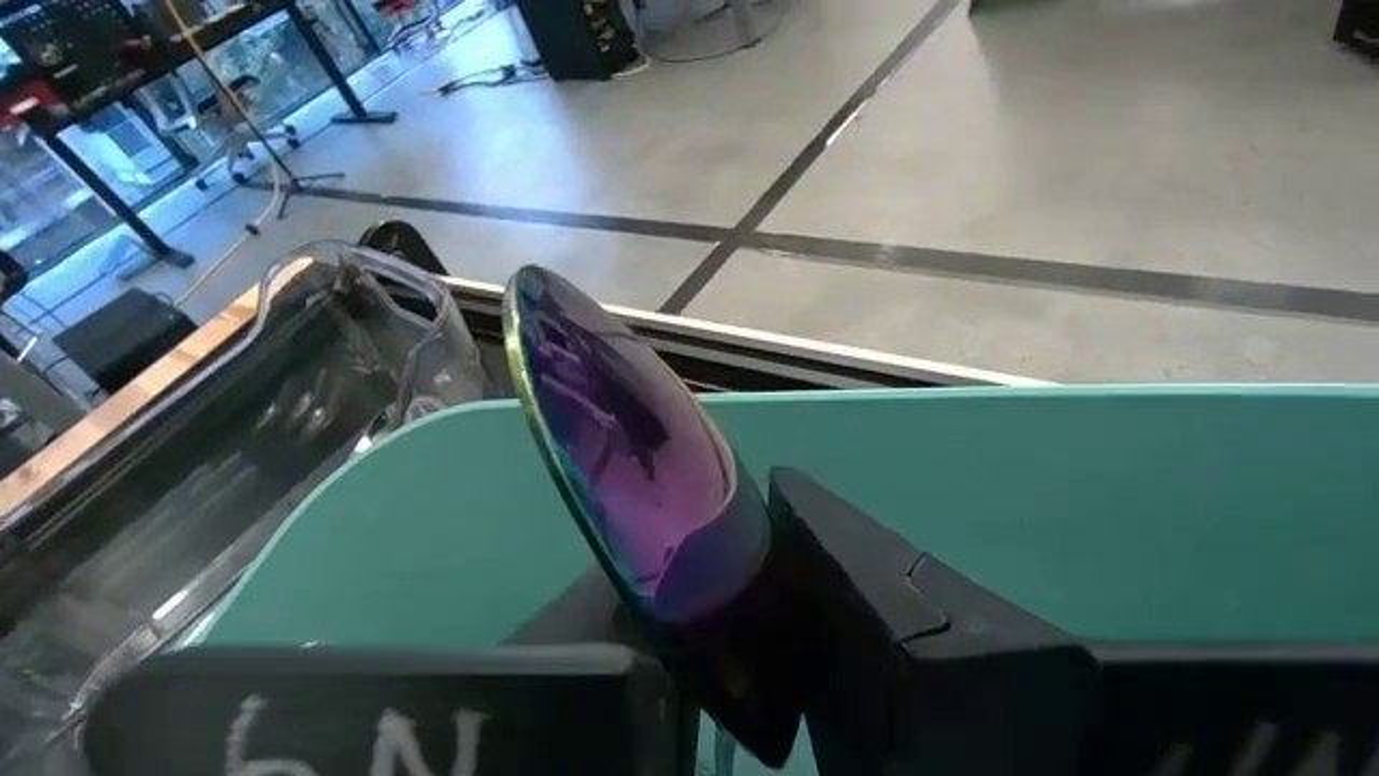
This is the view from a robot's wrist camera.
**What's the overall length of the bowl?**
Maybe 0.044 metres.

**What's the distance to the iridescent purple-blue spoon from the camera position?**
It's 0.072 metres away.

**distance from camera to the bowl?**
Somewhere near 0.072 metres.

